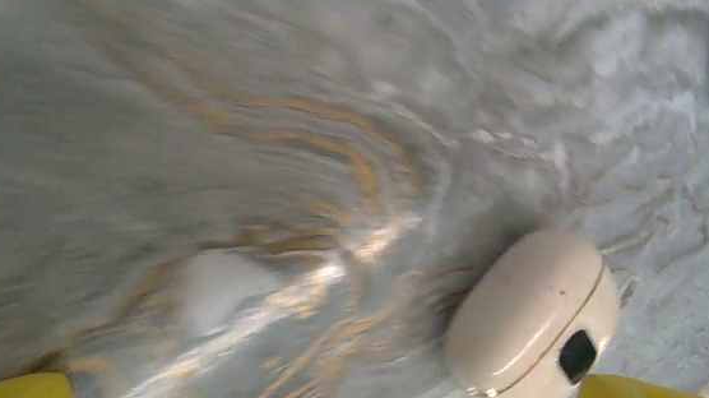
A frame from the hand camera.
gripper opening for the cream charging case: 51 mm
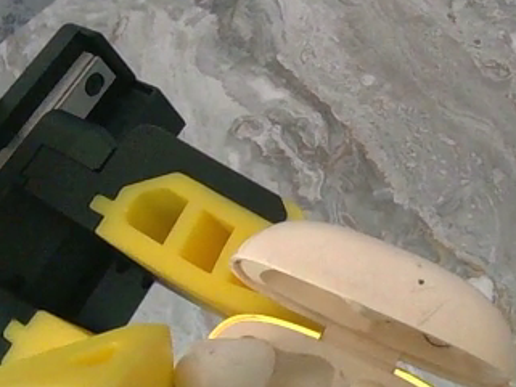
gripper opening for the lid: 16 mm
